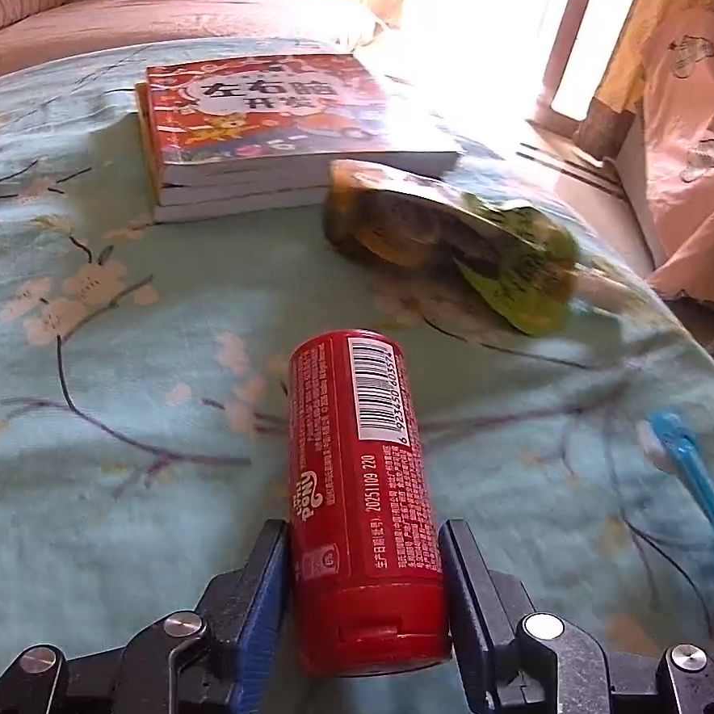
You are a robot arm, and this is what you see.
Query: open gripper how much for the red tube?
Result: 3.1cm
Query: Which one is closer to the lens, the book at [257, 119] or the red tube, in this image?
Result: The red tube
